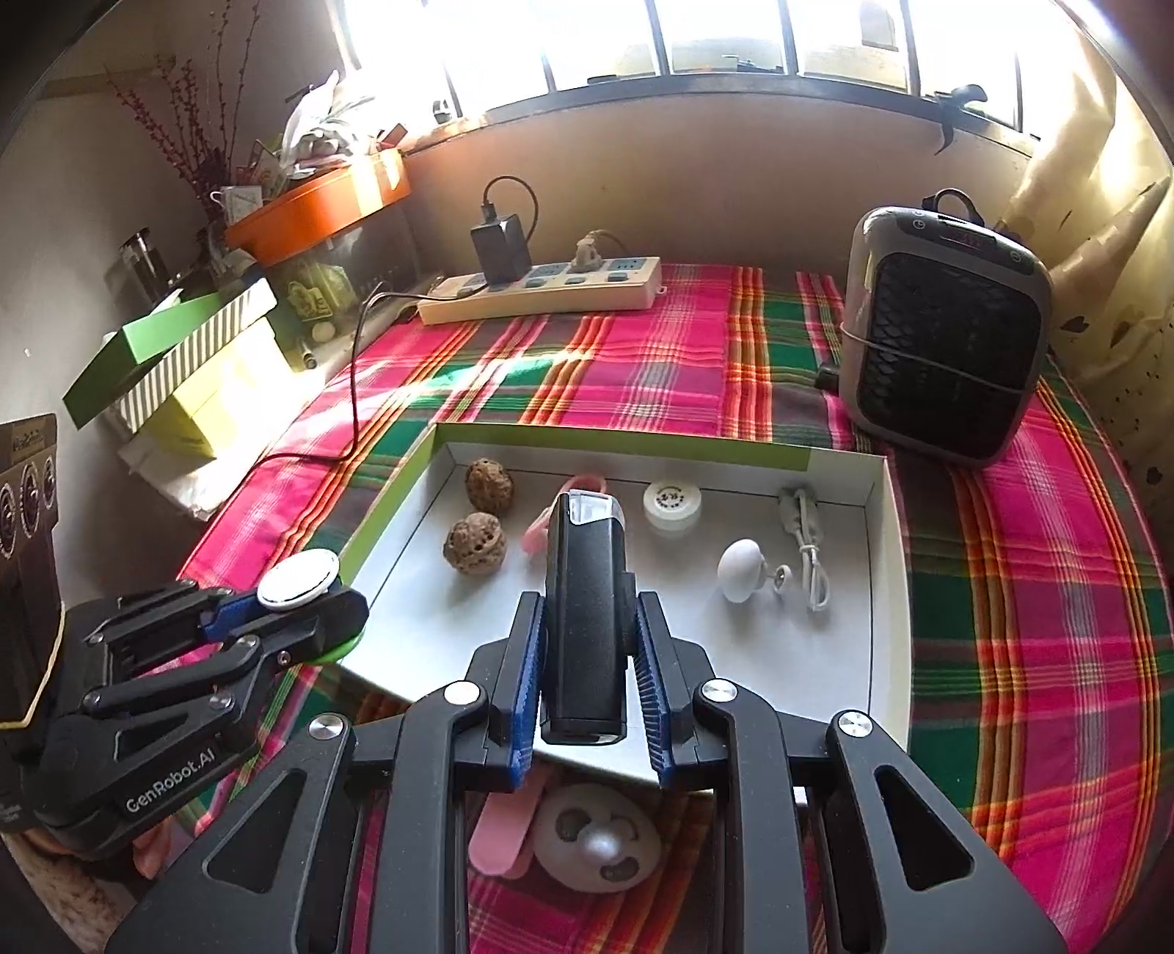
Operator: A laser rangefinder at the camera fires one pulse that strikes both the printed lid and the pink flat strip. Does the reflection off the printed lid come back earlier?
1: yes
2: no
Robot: 2
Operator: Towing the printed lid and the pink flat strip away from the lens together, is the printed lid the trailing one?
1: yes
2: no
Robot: 2
